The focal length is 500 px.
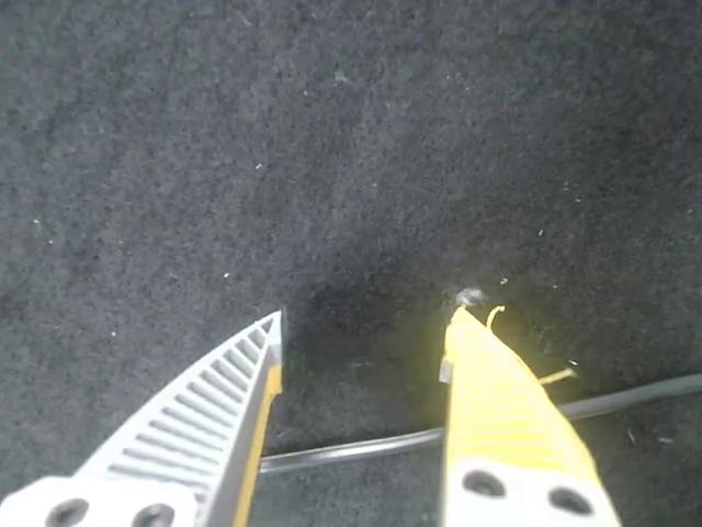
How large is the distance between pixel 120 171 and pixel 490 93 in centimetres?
10.2

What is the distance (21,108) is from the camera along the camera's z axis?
13.6 centimetres

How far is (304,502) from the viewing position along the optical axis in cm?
14.9

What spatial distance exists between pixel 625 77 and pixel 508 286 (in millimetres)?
61

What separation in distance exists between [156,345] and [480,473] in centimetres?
10.0

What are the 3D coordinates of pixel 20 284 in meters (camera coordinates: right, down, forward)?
(-0.091, 0.009, 0.143)

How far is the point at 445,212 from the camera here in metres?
0.135

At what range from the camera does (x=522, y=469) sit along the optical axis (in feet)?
0.256

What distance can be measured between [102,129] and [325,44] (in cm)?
6.4

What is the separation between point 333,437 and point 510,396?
6.6 cm

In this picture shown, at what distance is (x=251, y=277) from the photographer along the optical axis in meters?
0.140

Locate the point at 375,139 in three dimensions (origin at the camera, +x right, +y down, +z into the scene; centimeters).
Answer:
(1.0, -3.1, 13.3)

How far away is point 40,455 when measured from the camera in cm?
15.0

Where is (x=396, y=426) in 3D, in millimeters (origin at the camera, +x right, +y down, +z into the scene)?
(17, 49, 144)

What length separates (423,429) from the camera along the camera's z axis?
144 mm

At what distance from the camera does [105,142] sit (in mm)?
137

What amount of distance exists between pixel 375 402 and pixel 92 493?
8.7 cm

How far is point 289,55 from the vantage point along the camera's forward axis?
13.1 centimetres
